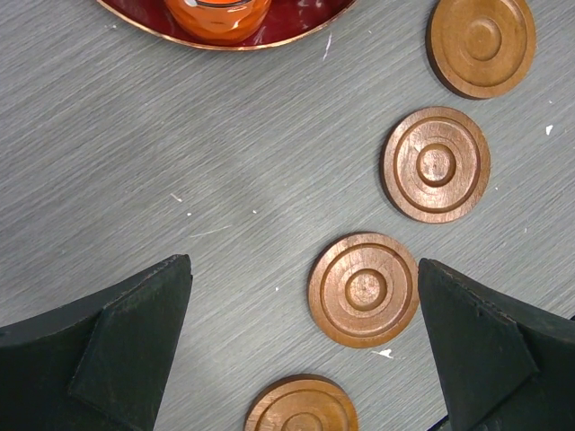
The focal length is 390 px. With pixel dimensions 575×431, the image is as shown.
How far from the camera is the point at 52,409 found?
0.236ft

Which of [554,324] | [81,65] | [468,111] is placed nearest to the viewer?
[554,324]

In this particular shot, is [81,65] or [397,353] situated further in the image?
[397,353]

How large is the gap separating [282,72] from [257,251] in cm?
15.9

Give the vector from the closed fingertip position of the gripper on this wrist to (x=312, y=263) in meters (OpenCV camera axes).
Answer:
(0.017, 0.026, 0.209)

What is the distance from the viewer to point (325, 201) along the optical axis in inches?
13.96

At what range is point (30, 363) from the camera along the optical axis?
2.62 inches

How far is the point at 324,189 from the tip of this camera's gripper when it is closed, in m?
0.210

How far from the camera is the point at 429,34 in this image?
345mm

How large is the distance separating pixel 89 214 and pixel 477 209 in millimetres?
356

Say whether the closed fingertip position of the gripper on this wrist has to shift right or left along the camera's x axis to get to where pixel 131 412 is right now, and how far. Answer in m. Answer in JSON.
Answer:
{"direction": "left", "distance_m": 0.047}

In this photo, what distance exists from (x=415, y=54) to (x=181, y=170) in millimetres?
237

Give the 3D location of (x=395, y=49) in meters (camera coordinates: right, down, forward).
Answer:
(0.100, -0.152, 0.351)

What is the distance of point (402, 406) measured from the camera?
1.258ft

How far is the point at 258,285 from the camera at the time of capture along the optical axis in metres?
0.353

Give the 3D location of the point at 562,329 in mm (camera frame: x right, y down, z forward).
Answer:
(56, 23, 76)

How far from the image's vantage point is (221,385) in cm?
35.6

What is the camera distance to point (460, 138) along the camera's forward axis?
0.357 meters

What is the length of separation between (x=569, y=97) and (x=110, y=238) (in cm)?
46.1

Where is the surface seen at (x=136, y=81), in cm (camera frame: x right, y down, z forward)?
(-12.3, -11.0, 32.4)

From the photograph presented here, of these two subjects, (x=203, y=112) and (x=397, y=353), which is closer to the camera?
(x=203, y=112)

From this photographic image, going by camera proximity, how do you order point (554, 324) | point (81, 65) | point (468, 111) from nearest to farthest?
point (554, 324) → point (81, 65) → point (468, 111)

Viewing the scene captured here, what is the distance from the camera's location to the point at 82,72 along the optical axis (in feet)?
1.044

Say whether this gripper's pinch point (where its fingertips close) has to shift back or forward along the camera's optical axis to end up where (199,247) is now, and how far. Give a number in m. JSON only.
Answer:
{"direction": "forward", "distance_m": 0.194}

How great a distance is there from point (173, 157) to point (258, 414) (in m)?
0.242

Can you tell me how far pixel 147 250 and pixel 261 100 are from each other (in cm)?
16.2

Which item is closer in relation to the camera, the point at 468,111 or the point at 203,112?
the point at 203,112
